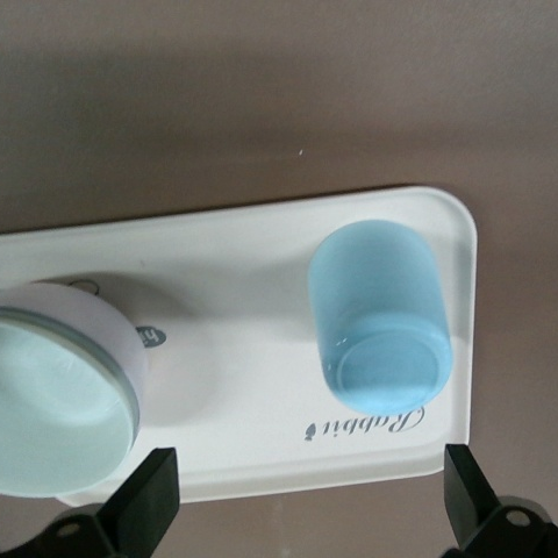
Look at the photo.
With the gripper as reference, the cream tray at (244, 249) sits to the left.
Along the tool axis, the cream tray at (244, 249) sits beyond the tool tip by 97 millimetres.
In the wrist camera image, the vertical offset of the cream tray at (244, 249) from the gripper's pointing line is 74 millimetres up.
